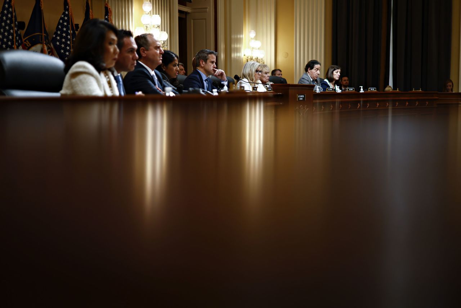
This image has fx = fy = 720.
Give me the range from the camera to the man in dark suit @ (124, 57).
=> Approximately 16.1 ft.
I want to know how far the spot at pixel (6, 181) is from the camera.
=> Approximately 10.5 ft.
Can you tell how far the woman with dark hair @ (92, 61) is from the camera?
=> Approximately 14.7 ft.
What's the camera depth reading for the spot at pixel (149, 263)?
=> Approximately 9.9 ft.
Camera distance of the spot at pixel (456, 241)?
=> Approximately 10.4 ft.
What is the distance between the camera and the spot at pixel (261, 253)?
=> Approximately 10.0 ft.
